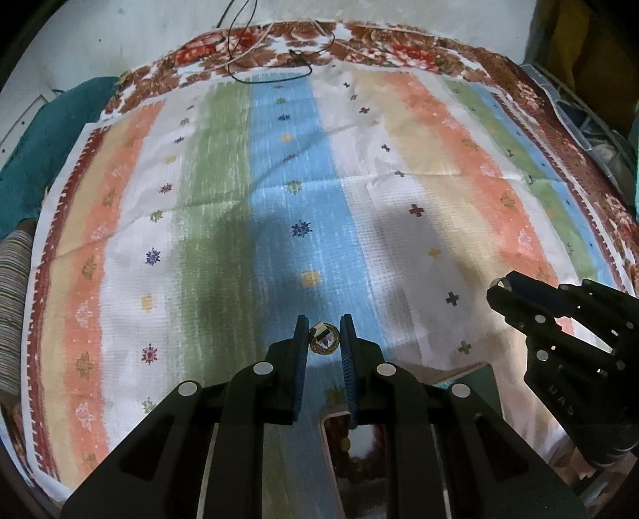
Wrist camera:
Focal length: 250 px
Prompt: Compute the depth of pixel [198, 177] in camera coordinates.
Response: 0.300 meters

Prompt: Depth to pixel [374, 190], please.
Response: 0.296 meters

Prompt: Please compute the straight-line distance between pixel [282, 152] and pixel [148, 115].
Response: 0.396 meters

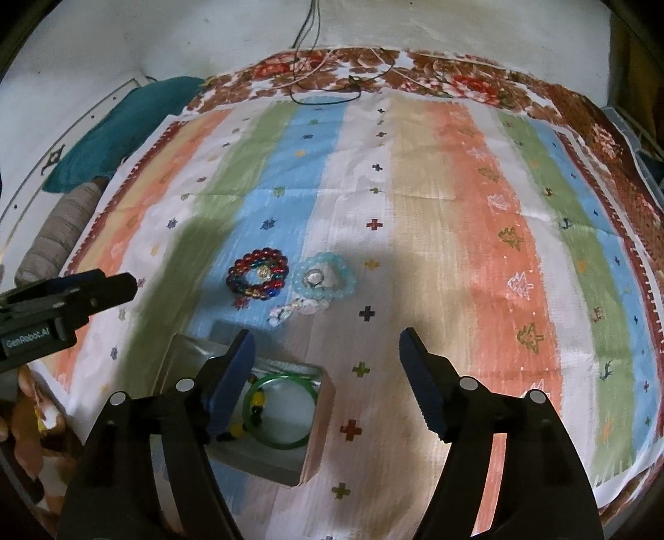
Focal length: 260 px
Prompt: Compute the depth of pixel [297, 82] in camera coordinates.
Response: 0.630 meters

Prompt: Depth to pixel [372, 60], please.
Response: 0.614 meters

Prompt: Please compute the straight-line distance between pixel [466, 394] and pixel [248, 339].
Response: 0.090 meters

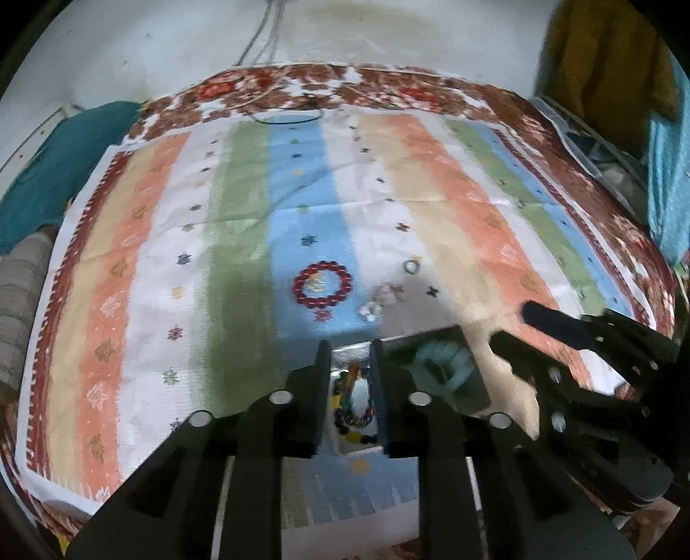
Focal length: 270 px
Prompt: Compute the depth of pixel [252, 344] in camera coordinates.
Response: 0.275 meters

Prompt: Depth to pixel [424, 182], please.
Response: 0.467 meters

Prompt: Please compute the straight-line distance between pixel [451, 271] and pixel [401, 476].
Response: 0.273 meters

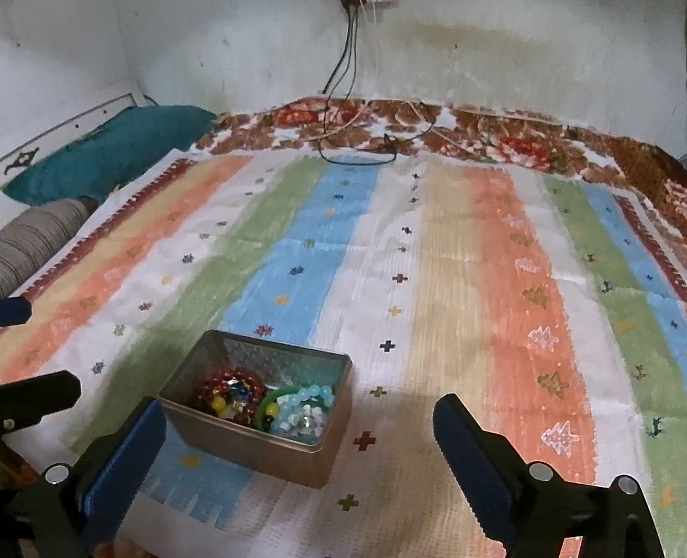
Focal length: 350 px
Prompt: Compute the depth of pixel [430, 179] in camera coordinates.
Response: 0.696 meters

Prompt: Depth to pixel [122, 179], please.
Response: 0.780 meters

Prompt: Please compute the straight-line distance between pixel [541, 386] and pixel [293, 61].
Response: 1.134 meters

